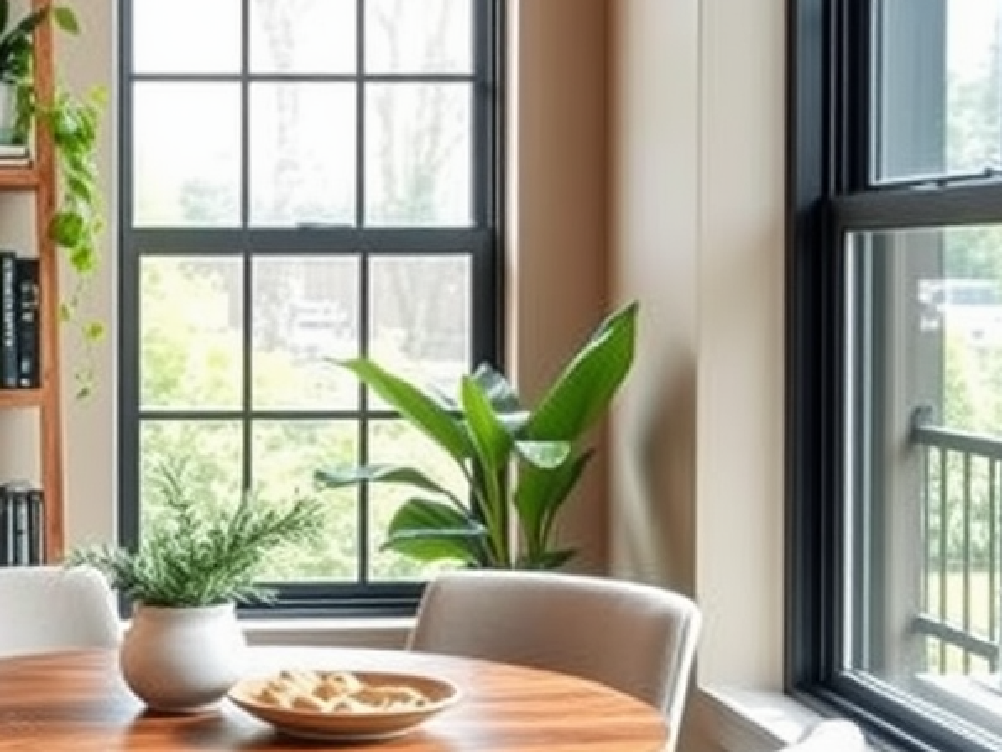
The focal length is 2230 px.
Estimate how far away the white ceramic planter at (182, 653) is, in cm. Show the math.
Edge pixels: (118, 655), (245, 655)
Physical size ≈ 15.7 cm
Size in the image = 245 - 118 = 127 px
Distance from the camera = focal length × physical size / size in the image = 2230 × 15.7 / 127 = 275.7 cm
